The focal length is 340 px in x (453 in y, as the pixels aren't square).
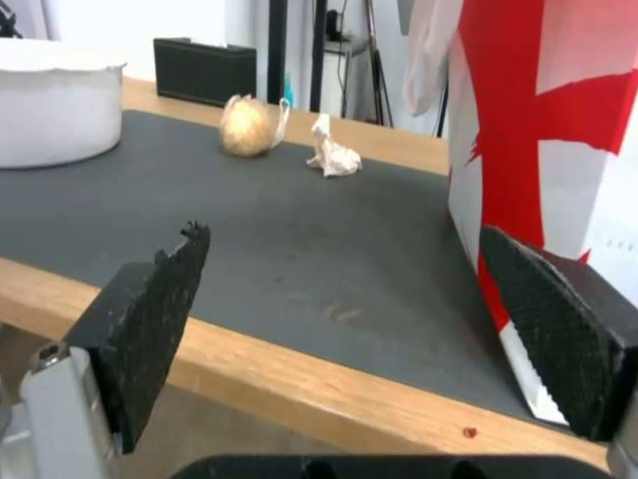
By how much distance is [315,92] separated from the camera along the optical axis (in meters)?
1.579

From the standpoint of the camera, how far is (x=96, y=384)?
7.4 centimetres

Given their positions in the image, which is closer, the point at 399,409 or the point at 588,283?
the point at 588,283

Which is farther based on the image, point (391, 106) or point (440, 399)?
point (391, 106)

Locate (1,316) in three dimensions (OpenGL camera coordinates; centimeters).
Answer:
(-26.7, -4.8, -28.2)

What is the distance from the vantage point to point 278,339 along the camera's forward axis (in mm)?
268

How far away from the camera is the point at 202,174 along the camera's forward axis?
1.539 feet

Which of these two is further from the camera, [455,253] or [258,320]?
[455,253]

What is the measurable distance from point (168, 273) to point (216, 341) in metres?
0.173

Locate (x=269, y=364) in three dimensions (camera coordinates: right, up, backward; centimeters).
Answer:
(-3.7, -7.1, -25.2)

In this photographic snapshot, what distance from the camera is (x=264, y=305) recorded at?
0.956ft

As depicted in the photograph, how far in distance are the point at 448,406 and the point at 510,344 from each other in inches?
2.14

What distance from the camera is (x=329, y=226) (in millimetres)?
396

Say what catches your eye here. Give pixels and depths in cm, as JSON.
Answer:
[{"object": "crumpled tissue", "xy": [332, 153], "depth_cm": 49.7}, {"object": "knotted yellowish bag", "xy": [247, 127], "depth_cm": 51.3}]

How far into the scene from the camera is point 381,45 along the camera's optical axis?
9.408ft

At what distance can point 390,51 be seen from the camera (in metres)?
2.866

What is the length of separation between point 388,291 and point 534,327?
22.5 cm

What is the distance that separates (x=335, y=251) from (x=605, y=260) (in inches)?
8.88
